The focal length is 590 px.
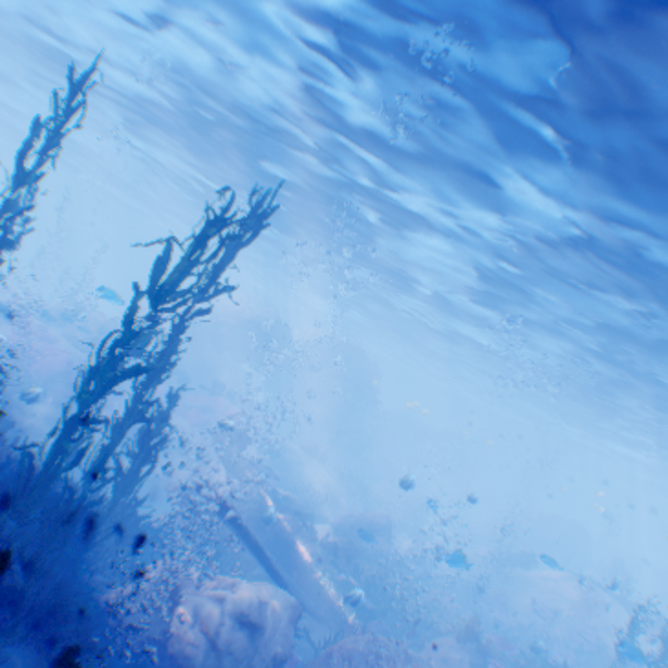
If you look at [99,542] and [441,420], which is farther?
[441,420]

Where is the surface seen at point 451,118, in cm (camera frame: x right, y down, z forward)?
(273, -501, 1365)

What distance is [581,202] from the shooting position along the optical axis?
14306 mm

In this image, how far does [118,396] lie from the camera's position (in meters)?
28.7

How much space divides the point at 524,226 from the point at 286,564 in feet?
40.9

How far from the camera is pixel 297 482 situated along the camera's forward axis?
3004 centimetres

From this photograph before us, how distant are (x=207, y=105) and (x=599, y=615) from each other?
2776cm

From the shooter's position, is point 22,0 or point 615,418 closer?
point 22,0

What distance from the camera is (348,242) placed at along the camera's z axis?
2852 centimetres

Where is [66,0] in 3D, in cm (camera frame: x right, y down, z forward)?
(-822, -1024, 1817)

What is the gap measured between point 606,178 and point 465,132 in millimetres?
3340

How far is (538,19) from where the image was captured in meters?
9.60

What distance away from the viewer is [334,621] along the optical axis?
635 inches

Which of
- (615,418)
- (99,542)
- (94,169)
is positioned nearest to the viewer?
(99,542)

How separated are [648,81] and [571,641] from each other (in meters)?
23.9

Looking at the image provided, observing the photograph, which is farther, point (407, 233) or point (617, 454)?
point (617, 454)

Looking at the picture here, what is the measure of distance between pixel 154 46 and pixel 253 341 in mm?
21675

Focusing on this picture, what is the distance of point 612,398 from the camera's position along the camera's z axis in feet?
105

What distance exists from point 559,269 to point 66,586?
16.1 meters

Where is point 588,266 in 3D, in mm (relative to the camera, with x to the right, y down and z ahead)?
(7626, -2016, 17539)

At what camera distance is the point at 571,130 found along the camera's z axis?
468 inches

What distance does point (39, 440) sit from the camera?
2310cm

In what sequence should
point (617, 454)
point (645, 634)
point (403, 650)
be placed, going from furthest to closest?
1. point (617, 454)
2. point (645, 634)
3. point (403, 650)
